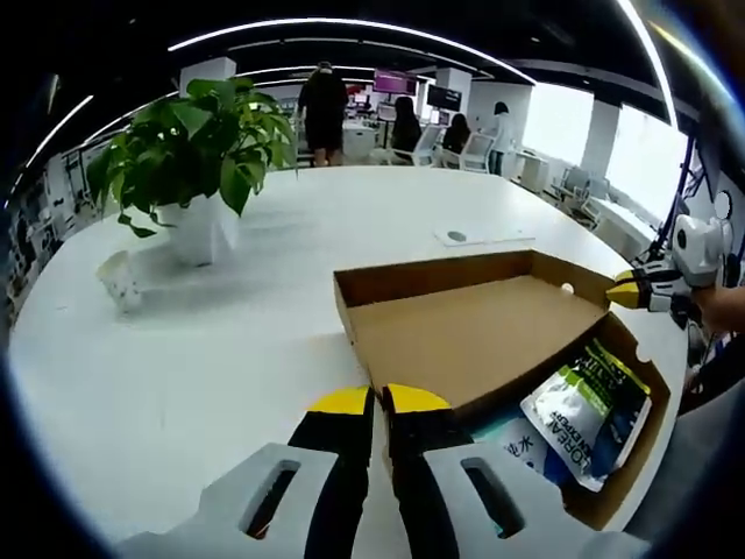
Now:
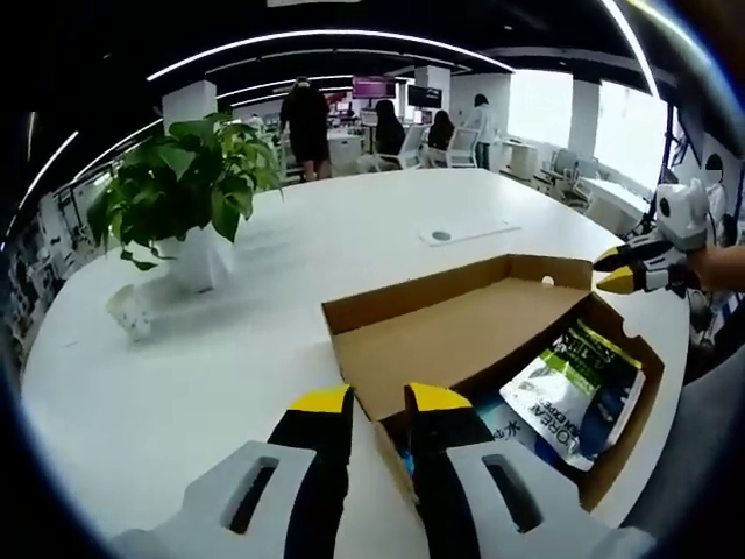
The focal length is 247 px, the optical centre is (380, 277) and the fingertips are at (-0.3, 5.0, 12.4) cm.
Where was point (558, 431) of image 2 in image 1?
[572, 450]
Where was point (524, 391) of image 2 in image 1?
[543, 406]
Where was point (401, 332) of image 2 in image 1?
[415, 315]
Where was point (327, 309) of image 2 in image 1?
[340, 278]
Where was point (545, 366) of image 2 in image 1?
[563, 382]
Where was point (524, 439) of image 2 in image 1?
[534, 454]
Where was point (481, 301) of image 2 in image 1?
[500, 296]
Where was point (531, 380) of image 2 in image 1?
[549, 394]
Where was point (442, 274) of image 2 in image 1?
[463, 259]
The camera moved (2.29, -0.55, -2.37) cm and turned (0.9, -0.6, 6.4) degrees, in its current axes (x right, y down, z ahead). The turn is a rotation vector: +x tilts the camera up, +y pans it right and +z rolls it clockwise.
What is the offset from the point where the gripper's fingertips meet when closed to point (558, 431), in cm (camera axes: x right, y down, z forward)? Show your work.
Match in image 1: (572, 450)
Lens distortion: too large to triangulate
Depth by eye ≈ 13.2 cm
Right of the camera ≈ 14.5 cm
Down from the camera ≈ 12.5 cm
Offset = (right, down, depth) - fingertips = (14.5, 12.5, 13.2) - (-0.3, 5.0, 12.4) = (14.8, 7.5, 0.8) cm
If I closed now, would that point be between the fingertips? no
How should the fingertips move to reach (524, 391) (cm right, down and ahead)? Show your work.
Match in image 1: (543, 406)
Lens distortion: too large to triangulate
Depth by eye ≈ 17.2 cm
Right of the camera ≈ 12.6 cm
Down from the camera ≈ 10.0 cm
Offset = (right, down, depth) - fingertips = (12.6, 10.0, 17.2) - (-0.3, 5.0, 12.4) = (12.9, 5.0, 4.8) cm
If I closed now, would that point be between the fingertips? no
